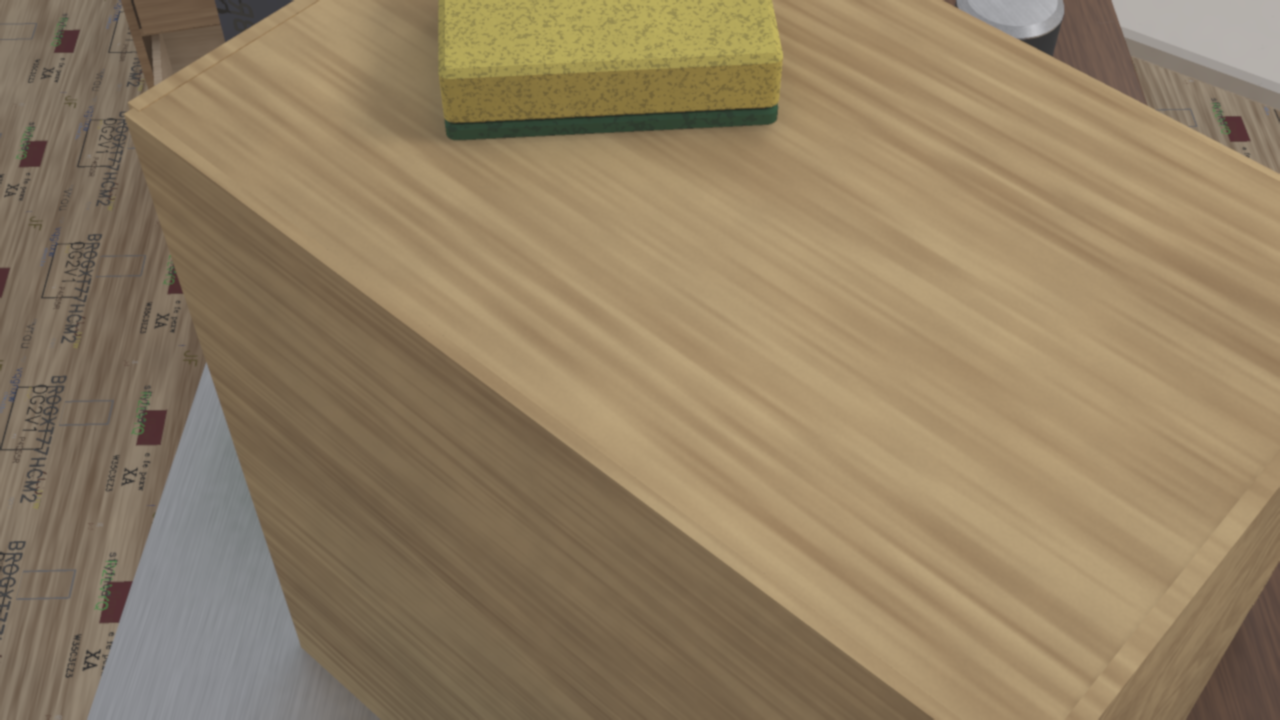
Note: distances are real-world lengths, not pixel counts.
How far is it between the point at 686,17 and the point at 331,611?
0.30 m

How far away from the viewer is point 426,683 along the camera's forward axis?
0.60 metres

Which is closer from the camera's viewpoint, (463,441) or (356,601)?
(463,441)

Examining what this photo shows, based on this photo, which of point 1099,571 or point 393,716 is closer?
point 1099,571

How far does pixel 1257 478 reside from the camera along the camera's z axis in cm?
38.3

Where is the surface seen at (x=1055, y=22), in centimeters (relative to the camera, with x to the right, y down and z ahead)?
(20.4, -16.6, 78.2)

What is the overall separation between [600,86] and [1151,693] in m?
0.22

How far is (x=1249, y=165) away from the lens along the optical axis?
46.2cm

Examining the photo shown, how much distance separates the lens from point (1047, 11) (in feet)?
2.57

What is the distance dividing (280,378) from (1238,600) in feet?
1.01

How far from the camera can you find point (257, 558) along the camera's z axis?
73.9 cm

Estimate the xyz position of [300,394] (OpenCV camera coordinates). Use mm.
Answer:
(-108, 11, 505)

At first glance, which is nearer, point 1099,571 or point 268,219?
point 1099,571

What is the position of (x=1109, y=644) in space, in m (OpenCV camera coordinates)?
(0.105, 0.063, 0.355)

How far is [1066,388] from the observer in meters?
0.40

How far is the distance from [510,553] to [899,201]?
149mm

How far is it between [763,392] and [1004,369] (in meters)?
0.06

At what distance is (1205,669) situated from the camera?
0.55 m

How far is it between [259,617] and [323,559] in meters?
0.14

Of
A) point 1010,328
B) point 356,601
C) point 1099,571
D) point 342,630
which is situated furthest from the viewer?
point 342,630

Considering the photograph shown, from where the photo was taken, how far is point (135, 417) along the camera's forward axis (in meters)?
1.83

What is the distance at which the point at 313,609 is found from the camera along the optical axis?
0.66 meters

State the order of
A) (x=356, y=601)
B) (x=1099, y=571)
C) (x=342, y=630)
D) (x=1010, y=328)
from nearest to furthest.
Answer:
(x=1099, y=571)
(x=1010, y=328)
(x=356, y=601)
(x=342, y=630)
